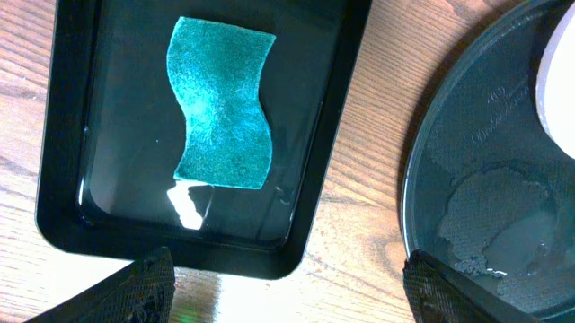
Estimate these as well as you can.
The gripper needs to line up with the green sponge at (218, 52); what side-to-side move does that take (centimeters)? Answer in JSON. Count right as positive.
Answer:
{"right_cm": -4.8}
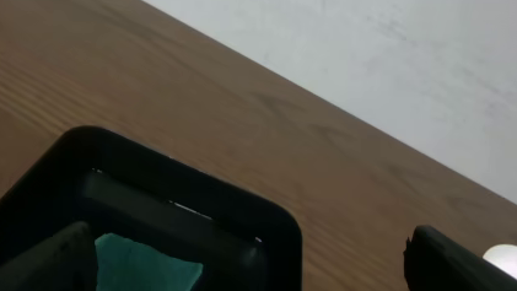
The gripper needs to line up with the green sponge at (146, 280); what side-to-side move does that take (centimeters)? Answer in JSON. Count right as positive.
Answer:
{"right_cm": -6.0}
